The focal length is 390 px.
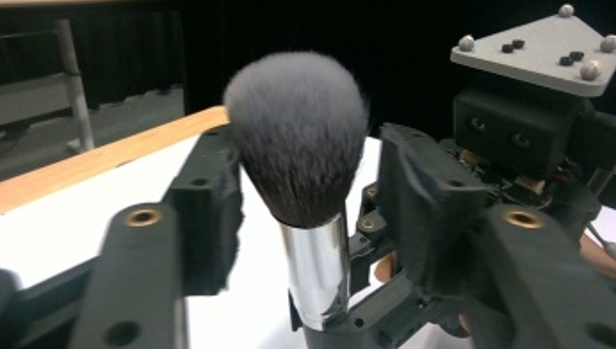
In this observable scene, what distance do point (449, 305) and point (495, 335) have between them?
0.245 ft

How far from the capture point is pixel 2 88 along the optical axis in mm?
1413

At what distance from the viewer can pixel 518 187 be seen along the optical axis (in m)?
0.171

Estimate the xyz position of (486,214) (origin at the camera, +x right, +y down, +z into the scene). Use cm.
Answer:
(3.5, 0.8, 7.9)

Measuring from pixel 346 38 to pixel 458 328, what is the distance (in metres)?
1.013

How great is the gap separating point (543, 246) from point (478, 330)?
0.068ft

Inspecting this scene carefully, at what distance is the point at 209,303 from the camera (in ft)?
0.908

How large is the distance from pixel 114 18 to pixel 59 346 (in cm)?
236.9

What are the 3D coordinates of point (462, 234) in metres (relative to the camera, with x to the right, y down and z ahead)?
(0.032, 0.012, 0.082)

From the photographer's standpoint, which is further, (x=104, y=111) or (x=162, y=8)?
(x=104, y=111)

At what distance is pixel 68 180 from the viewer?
42.0 centimetres

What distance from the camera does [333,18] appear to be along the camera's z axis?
44.12 inches

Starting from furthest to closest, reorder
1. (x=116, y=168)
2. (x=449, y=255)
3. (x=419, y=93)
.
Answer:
(x=419, y=93)
(x=116, y=168)
(x=449, y=255)

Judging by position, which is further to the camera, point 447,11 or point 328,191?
point 447,11

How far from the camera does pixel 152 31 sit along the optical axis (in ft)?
7.356

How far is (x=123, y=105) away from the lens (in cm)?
230.2

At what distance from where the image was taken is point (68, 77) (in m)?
1.518
